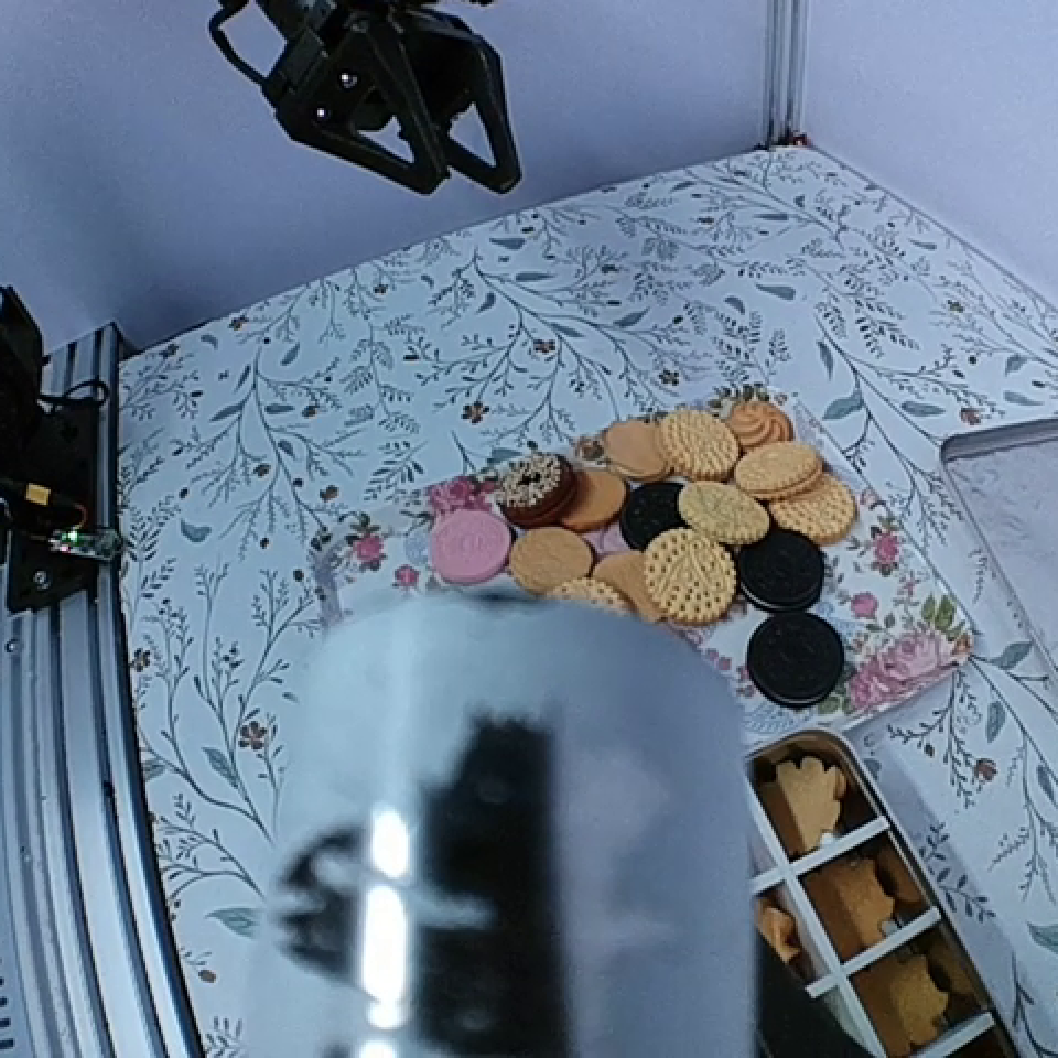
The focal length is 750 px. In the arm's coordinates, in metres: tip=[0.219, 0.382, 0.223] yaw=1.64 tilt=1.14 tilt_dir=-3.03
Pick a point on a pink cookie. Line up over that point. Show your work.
Pink cookie: at (472, 541)
Spot straight below the gripper: (597, 1002)
Offset right in the picture ≈ -0.053 m
Offset up in the picture ≈ 0.227 m
Picture right, in the arm's axes = (cos(yaw), sin(yaw)) = (cos(1.64), sin(1.64)) = (-0.069, 0.998)
Picture up, in the arm's axes = (-sin(yaw), cos(yaw)) = (-0.998, -0.069)
Move = offset right * picture right + offset up * picture up = -0.053 * (-0.069, 0.998) + 0.227 * (-0.998, -0.069) = (-0.223, -0.069) m
New position = tip + move = (0.219, 0.382) + (-0.223, -0.069) = (-0.004, 0.313) m
Distance to move = sqrt((-0.223)^2 + (-0.069)^2) = 0.233 m
Already lined up (within 0.02 m)? 0.233 >= 0.02, so no
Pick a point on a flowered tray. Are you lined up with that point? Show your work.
Flowered tray: at (902, 629)
Spot straight below the gripper: (597, 1002)
Offset right in the picture ≈ 0.160 m
Offset up in the picture ≈ 0.158 m
Picture right, in the arm's axes = (cos(yaw), sin(yaw)) = (cos(1.64), sin(1.64)) = (-0.069, 0.998)
Picture up, in the arm's axes = (-sin(yaw), cos(yaw)) = (-0.998, -0.069)
Move = offset right * picture right + offset up * picture up = 0.160 * (-0.069, 0.998) + 0.158 * (-0.998, -0.069) = (-0.169, 0.149) m
New position = tip + move = (0.219, 0.382) + (-0.169, 0.149) = (0.050, 0.531) m
Distance to move = sqrt((-0.169)^2 + 0.149^2) = 0.225 m
Lined up (within 0.02 m)? 0.225 >= 0.02, so no
